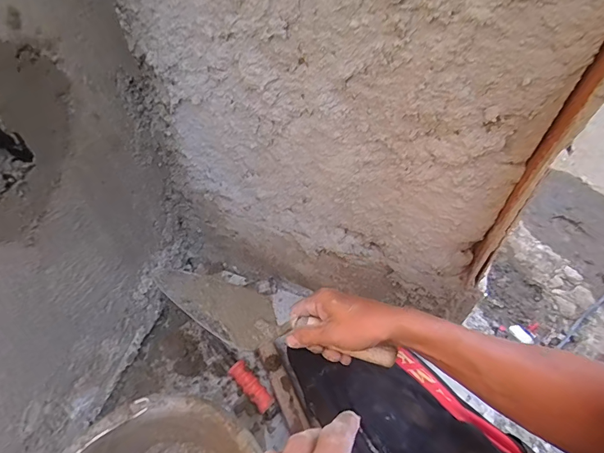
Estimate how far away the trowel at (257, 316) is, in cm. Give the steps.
Edges: (156, 271), (388, 367)
Real size ≈ 31.1 cm
Size in pixels = √((388 − 156)² + (367 − 271)²) = 251 px
Focal length ≈ 400 px
Distance from the camera = focal length × real size ÷ size in pixels = 400 × 31.1 ÷ 251 = 49.6 cm
